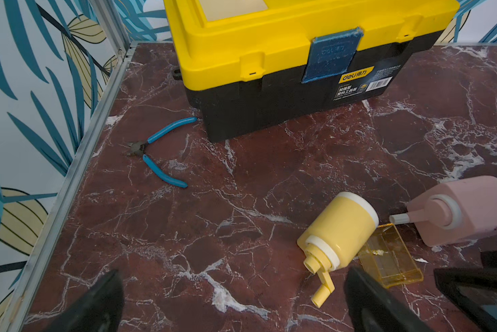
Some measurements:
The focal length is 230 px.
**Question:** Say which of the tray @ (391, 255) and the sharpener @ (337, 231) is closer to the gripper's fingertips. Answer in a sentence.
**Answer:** Between the tray @ (391, 255) and the sharpener @ (337, 231), the closer to the fingers is the sharpener.

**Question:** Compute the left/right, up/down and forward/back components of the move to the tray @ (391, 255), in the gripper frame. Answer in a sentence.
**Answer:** In the gripper's own frame, the offset from the fingertips to the tray @ (391, 255) is 19.8 cm to the right, 15.4 cm down and 13.5 cm forward.

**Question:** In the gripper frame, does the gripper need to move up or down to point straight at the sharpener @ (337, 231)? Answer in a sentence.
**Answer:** For pointing at the sharpener @ (337, 231), the required vertical shift in the tool frame is down.

